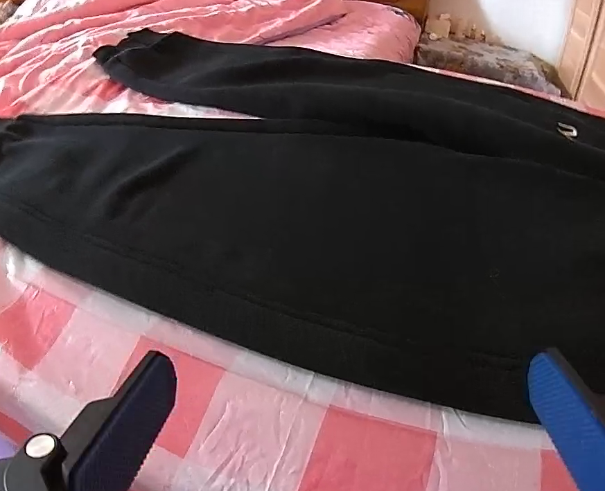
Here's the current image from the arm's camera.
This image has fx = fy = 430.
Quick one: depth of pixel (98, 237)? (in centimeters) 30 centimeters
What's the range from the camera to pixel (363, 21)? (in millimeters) 1256 millimeters
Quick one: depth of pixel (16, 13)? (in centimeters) 139 centimeters
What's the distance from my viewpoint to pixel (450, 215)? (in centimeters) 30 centimeters
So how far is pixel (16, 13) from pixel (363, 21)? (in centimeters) 155 centimeters
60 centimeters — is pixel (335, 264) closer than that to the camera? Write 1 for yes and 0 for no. 1
